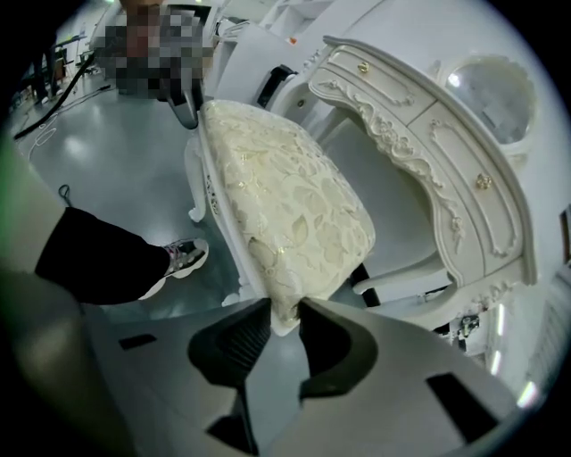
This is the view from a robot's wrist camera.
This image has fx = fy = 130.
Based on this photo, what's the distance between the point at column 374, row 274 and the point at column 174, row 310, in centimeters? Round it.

Roughly 96 cm in a straight line.

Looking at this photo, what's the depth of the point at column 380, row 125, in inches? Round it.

I'd say 10 in.

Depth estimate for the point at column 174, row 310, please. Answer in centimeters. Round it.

I'd say 33 cm.

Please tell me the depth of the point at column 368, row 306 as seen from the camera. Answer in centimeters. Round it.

72 cm or so.

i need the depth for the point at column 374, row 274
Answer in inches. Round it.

It's about 27 in away.

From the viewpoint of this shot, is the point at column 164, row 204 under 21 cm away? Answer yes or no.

No.

